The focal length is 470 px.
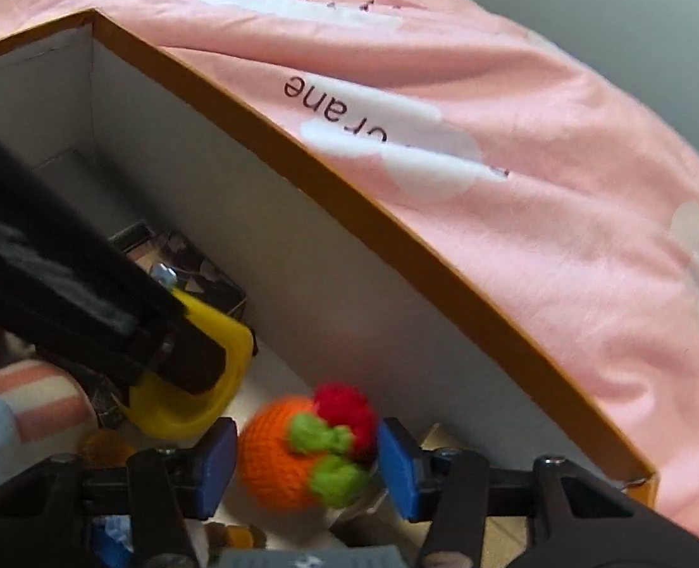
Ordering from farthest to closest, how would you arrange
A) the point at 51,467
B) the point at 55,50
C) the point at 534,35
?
the point at 534,35, the point at 55,50, the point at 51,467

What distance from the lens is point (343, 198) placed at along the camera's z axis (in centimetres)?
14.6

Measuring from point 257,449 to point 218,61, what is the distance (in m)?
0.286

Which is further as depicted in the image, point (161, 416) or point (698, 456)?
point (698, 456)

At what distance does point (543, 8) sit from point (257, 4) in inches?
62.11

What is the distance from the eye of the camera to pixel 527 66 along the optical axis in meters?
0.348

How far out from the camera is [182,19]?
309mm

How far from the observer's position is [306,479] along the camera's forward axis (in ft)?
0.508

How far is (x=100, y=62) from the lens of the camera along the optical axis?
0.609 feet

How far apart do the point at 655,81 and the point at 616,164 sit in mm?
1503

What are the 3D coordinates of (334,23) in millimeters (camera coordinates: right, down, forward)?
(-8, -221, 359)

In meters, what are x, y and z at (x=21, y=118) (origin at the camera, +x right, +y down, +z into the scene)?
(-0.155, -0.084, 0.179)

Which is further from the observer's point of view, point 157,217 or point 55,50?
point 157,217

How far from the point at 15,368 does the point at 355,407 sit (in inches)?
4.92

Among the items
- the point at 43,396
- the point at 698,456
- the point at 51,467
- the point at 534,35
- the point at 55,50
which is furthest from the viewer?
the point at 534,35

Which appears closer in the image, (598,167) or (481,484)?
(481,484)

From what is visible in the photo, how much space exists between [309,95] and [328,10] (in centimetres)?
12.5

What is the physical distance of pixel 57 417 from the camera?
0.431 ft

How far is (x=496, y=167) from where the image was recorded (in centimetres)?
32.0

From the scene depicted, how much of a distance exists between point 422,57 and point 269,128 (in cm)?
24.8

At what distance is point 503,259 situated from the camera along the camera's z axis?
0.275m

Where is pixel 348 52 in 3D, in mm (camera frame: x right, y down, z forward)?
(2, -177, 331)

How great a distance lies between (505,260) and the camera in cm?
27.5
